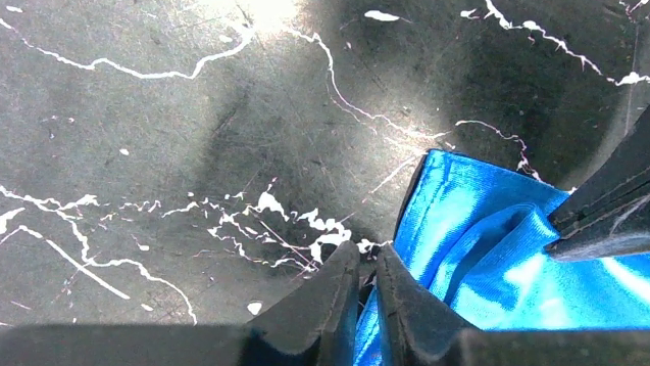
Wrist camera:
Is the cloth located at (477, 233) left or right of the robot hand?
[A] left
[B] right
B

